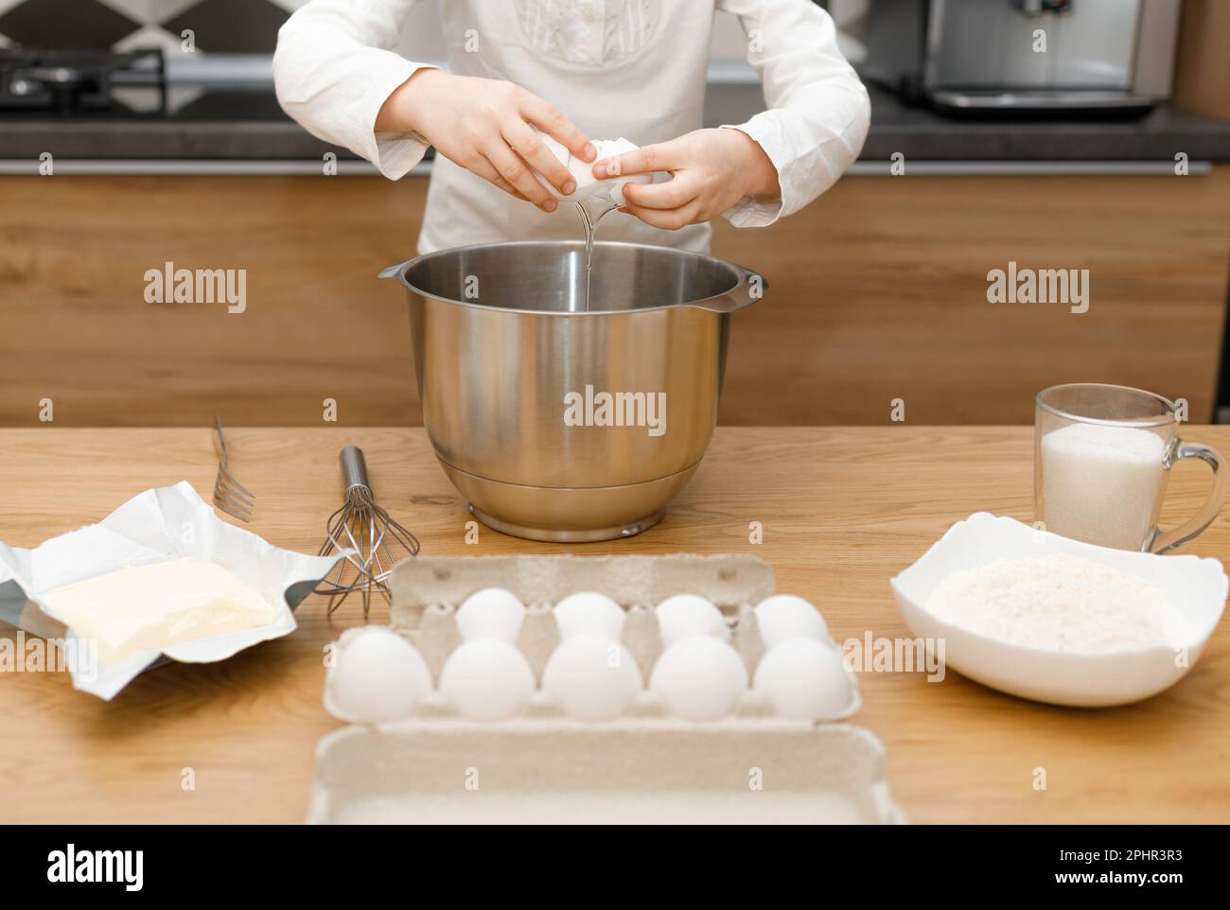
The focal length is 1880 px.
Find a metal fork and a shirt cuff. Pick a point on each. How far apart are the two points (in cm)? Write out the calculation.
Metal fork: at (228, 483), depth ≈ 119.4 cm
Shirt cuff: at (392, 144), depth ≈ 127.8 cm
Gap across the image ≈ 24.8 cm
Depth gap = 127.8 - 119.4 = 8.4 cm
Distance = √(gap across the image² + depth gap²) = √(24.8² + 8.4²) = 26.2 cm
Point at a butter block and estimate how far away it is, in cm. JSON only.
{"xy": [159, 606], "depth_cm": 96.5}
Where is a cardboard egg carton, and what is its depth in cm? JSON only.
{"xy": [593, 751], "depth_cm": 88.1}
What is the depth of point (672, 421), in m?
1.081
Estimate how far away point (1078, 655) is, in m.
0.913
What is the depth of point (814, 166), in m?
1.292
